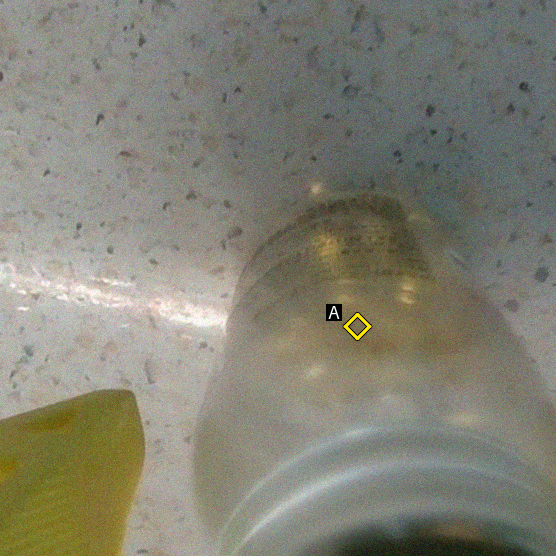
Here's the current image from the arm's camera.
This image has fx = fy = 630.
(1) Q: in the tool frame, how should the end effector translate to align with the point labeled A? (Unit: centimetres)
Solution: 0.0 cm left, 1.5 cm up
